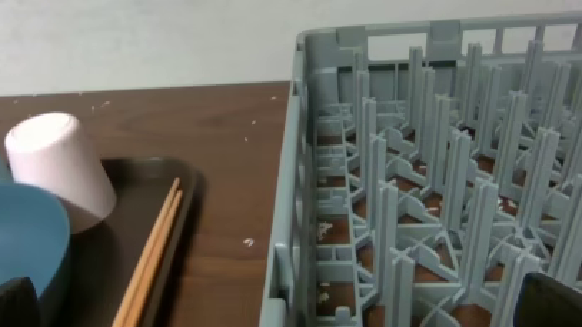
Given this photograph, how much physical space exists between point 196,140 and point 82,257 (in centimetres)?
18.5

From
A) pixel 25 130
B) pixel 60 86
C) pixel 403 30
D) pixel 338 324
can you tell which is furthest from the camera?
pixel 60 86

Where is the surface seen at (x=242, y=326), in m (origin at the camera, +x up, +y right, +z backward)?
(-0.102, -0.031, -0.293)

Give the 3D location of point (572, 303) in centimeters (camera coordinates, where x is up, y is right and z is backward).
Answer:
(-2.3, 4.6, -7.7)

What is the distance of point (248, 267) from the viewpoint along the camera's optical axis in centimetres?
33.3

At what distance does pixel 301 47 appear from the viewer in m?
0.43

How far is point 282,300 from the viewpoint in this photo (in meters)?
0.17

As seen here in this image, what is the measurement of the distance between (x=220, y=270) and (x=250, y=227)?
0.159 ft

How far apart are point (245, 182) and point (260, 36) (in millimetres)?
241

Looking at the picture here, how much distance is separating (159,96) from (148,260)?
324mm

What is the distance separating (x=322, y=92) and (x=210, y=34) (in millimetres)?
188

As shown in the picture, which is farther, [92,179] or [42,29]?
[42,29]

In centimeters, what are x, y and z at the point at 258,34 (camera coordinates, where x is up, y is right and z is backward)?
(16.4, -4.2, -58.5)

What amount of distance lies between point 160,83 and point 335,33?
0.28 m

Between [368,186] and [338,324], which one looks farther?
[368,186]

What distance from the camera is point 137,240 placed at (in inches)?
14.35

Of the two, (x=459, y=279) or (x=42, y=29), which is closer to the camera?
(x=459, y=279)

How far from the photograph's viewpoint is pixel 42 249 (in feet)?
1.10

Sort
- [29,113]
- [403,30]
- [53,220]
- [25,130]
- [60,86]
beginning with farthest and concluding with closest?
[60,86] > [29,113] > [403,30] > [25,130] > [53,220]

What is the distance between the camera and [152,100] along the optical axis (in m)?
0.60

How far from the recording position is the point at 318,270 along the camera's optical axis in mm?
317

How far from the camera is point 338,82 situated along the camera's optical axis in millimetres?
494

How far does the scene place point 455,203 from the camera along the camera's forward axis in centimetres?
32.4
